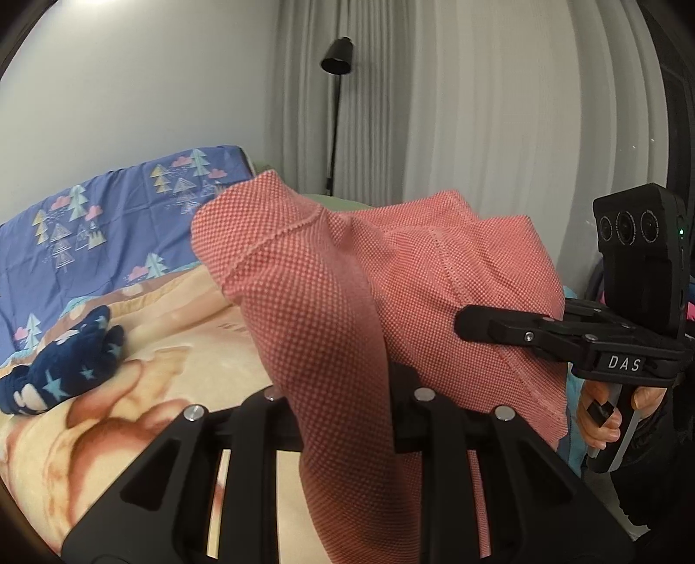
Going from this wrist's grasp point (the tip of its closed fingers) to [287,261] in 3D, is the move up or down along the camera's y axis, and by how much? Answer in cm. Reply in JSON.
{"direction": "up", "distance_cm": 3.8}

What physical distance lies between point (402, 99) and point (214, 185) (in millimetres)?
885

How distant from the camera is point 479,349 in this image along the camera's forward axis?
11.8cm

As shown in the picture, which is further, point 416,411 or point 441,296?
point 441,296

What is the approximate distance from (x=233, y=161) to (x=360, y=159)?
60.7 centimetres

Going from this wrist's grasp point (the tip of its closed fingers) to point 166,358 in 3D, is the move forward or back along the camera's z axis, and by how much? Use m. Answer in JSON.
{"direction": "forward", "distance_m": 0.214}

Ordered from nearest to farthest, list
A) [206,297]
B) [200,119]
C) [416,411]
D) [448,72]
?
[416,411]
[206,297]
[448,72]
[200,119]

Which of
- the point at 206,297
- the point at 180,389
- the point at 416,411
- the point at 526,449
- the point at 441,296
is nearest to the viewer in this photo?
the point at 526,449

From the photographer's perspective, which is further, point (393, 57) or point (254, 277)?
point (393, 57)

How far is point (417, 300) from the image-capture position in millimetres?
129

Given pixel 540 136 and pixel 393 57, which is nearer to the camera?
pixel 540 136

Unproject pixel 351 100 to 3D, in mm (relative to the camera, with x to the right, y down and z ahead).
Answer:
(25, -771, 1003)

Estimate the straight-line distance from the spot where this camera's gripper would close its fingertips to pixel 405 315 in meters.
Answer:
0.033

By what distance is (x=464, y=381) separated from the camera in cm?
11.5

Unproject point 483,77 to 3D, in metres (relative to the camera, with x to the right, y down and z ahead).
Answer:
(0.488, -0.691, 0.642)

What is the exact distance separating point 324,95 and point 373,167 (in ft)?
1.605

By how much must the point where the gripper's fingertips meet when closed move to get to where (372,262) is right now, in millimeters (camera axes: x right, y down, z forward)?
(14, -39, 4)

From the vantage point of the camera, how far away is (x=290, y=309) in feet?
0.225

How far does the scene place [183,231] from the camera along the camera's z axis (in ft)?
2.961

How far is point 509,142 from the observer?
0.688 meters

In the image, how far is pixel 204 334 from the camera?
0.437 m

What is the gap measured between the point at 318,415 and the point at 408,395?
3.3cm

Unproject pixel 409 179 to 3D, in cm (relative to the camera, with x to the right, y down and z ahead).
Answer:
(26.5, -38.0, 102.0)

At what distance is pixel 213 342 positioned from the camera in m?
0.400

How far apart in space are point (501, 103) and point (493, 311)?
36.23 inches

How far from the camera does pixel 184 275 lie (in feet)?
2.033

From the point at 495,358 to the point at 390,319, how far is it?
0.201ft
